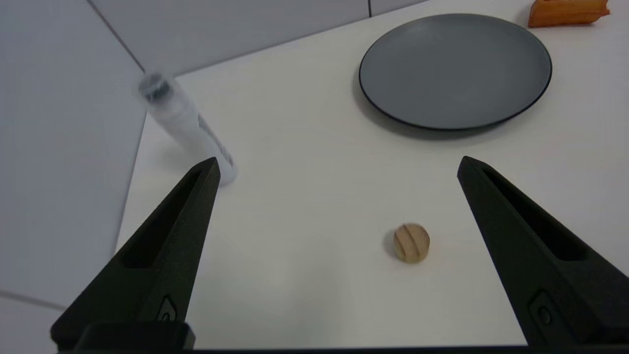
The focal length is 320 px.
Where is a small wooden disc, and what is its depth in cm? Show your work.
Location: (412, 242)
Opposite edges: (409, 222), (414, 263)
Size in the image = √((414 - 409)² + (263 - 222)²) = 41 px
Real size ≈ 3.6 cm
Depth = focal length · real size / size in the image = 320 · 3.6 / 41 = 28.1 cm
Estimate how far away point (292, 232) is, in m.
0.337
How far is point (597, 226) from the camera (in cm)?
27.6
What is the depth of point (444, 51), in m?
0.435
